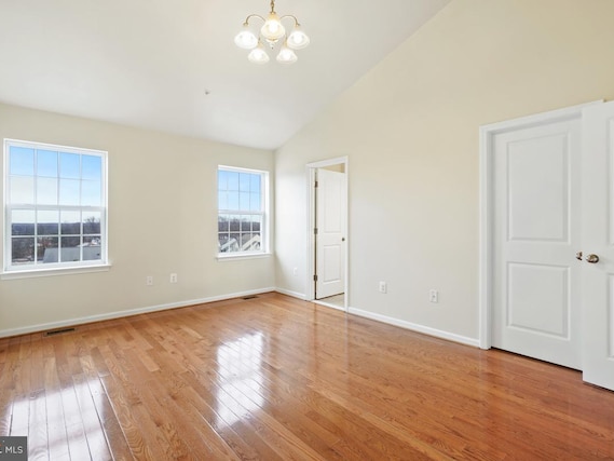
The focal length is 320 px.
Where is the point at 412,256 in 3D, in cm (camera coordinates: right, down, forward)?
(116, 28, 352)

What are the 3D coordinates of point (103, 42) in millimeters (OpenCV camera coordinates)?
(-1815, -1669, 2768)

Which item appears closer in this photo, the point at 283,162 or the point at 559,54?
the point at 559,54

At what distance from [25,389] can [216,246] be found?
9.21 ft

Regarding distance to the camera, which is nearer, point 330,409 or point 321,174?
point 330,409

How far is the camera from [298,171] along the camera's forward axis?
16.2 ft

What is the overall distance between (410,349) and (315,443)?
1589mm

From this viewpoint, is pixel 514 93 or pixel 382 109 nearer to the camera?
pixel 514 93

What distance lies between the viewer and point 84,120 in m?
3.67

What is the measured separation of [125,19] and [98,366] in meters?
2.91

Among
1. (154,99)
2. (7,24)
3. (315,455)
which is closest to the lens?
(315,455)

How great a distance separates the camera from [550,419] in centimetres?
195

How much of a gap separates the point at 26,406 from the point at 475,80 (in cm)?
435

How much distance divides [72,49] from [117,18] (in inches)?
21.5

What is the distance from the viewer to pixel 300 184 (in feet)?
16.1

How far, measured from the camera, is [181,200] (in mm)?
4437

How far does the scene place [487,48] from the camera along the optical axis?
114 inches

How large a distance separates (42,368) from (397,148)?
3952mm

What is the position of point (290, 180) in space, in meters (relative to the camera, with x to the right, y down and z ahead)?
(-0.27, -0.80, 5.09)

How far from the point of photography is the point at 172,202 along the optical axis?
434cm

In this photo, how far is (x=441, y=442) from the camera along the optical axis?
1.73 metres

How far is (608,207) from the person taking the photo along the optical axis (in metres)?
2.29

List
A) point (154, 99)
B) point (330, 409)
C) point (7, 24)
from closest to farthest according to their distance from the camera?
1. point (330, 409)
2. point (7, 24)
3. point (154, 99)
